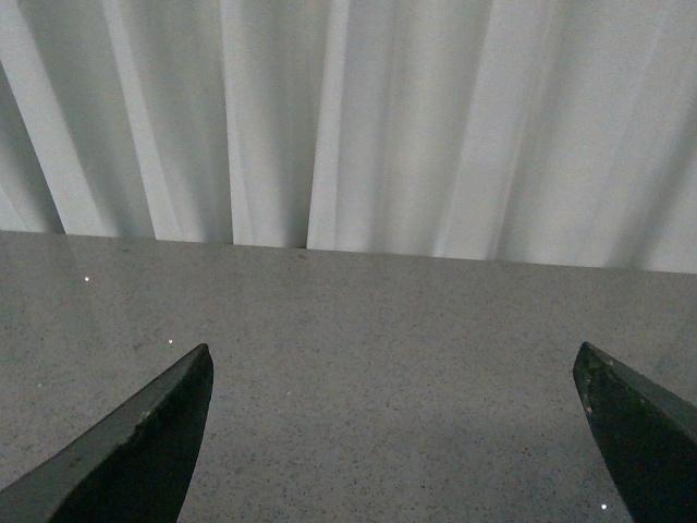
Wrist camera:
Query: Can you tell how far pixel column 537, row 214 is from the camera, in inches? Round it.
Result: Roughly 26 in.
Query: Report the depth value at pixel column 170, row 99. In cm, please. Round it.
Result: Roughly 60 cm.
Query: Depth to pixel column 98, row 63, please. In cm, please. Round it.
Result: Roughly 59 cm.
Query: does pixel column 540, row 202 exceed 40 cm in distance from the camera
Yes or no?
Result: Yes.
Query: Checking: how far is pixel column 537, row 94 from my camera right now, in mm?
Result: Roughly 560 mm.
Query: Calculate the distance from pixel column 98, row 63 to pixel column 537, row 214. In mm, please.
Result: Roughly 664 mm.
